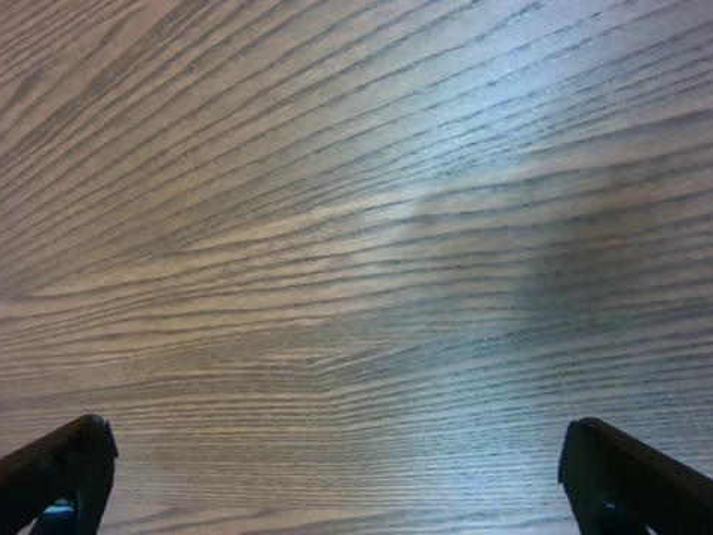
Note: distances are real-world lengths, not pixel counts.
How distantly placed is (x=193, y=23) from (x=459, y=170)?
14.5 cm

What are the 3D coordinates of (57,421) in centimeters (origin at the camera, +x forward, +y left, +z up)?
(33.9, 21.7, -11.2)

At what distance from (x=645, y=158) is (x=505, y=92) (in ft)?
0.186

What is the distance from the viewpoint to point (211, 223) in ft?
0.826

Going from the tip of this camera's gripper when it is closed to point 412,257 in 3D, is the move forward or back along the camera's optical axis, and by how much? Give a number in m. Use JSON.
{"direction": "forward", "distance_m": 0.126}

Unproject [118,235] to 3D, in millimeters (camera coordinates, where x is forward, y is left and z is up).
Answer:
(276, 140, 19)

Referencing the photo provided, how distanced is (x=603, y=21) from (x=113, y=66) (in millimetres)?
230

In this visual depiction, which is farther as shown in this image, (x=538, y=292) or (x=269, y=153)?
(x=269, y=153)

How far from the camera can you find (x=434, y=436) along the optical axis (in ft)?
0.785

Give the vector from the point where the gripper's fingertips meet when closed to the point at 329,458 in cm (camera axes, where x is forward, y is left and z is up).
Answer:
(16.9, 1.1, -7.0)

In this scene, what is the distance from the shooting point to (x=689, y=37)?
0.552 feet

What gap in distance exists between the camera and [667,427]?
20.2 centimetres

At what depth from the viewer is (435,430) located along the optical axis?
23.8cm

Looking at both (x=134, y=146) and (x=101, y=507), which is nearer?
(x=101, y=507)

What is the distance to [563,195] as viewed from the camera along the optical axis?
19.4 cm

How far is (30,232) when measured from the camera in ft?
0.986

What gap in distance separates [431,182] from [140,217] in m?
0.165

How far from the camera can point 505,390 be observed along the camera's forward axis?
221mm

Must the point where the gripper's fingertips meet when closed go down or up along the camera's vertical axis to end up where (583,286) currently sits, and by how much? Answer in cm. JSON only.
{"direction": "up", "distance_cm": 2.7}

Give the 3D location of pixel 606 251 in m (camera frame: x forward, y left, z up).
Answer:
(0.193, -0.099, 0.006)

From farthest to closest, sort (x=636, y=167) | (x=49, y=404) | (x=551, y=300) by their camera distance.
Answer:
1. (x=49, y=404)
2. (x=551, y=300)
3. (x=636, y=167)

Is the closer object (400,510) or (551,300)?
(551,300)

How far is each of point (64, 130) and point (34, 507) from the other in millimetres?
261

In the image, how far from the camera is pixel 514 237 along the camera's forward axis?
0.668 ft

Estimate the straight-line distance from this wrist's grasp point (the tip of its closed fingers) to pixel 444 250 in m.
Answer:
0.134

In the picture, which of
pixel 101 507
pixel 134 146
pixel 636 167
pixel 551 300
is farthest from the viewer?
pixel 134 146

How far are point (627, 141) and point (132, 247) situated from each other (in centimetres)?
25.1
